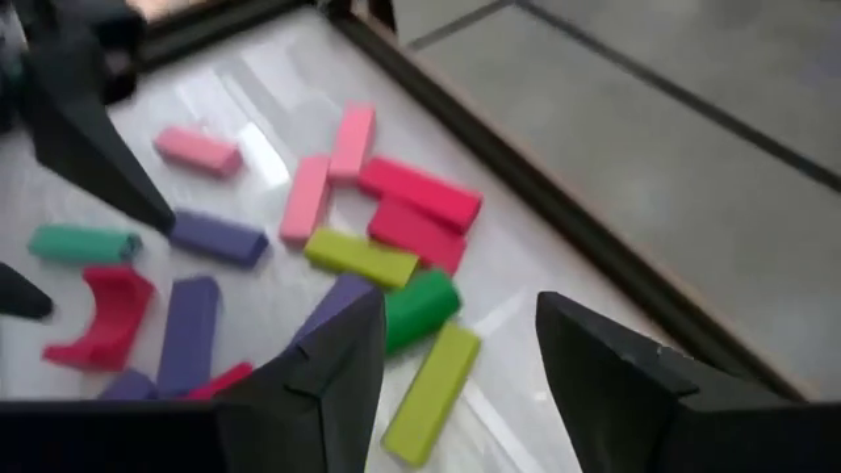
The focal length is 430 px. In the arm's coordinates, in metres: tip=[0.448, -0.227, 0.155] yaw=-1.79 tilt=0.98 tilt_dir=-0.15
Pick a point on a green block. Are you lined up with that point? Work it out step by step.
Green block: at (413, 431)
Spot straight below the gripper: (469, 433)
Offset right in the image ≈ -0.029 m
Offset up in the image ≈ -0.002 m
Image right, in the arm's axes = (cos(yaw), sin(yaw)) = (cos(-1.79), sin(-1.79)) = (-0.217, -0.976)
Image up, in the arm's axes = (-sin(yaw), cos(yaw)) = (0.976, -0.217)
Move = offset right × image right + offset up × image up = -0.029 × (-0.217, -0.976) + (-0.002) × (0.976, -0.217) = (0.004, 0.029) m
Goal = tip + move = (0.448, -0.227) + (0.004, 0.029) = (0.452, -0.198) m
Distance to move = √(0.004² + 0.029²) = 0.029 m
Lined up (within 0.02 m)? 0.029 ≥ 0.02, so no
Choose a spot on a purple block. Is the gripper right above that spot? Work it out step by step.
Purple block: at (214, 237)
Spot straight below the gripper: (469, 433)
Offset right in the image ≈ -0.173 m
Offset up in the image ≈ 0.126 m
Image right, in the arm's axes = (cos(yaw), sin(yaw)) = (cos(-1.79), sin(-1.79)) = (-0.217, -0.976)
Image up, in the arm's axes = (-sin(yaw), cos(yaw)) = (0.976, -0.217)
Move = offset right × image right + offset up × image up = -0.173 × (-0.217, -0.976) + 0.126 × (0.976, -0.217) = (0.161, 0.142) m
Goal = tip + move = (0.448, -0.227) + (0.161, 0.142) = (0.609, -0.085) m
Distance to move = √(0.161² + 0.142²) = 0.215 m
Lined up (within 0.02 m)? 0.215 ≥ 0.02, so no
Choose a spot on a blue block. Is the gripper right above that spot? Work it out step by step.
Blue block: at (133, 386)
Spot straight below the gripper: (469, 433)
Offset right in the image ≈ -0.197 m
Offset up in the image ≈ 0.024 m
Image right, in the arm's axes = (cos(yaw), sin(yaw)) = (cos(-1.79), sin(-1.79)) = (-0.217, -0.976)
Image up, in the arm's axes = (-sin(yaw), cos(yaw)) = (0.976, -0.217)
Move = offset right × image right + offset up × image up = -0.197 × (-0.217, -0.976) + 0.024 × (0.976, -0.217) = (0.066, 0.187) m
Goal = tip + move = (0.448, -0.227) + (0.066, 0.187) = (0.514, -0.040) m
Distance to move = √(0.066² + 0.187²) = 0.198 m
Lined up (within 0.02 m)? 0.198 ≥ 0.02, so no
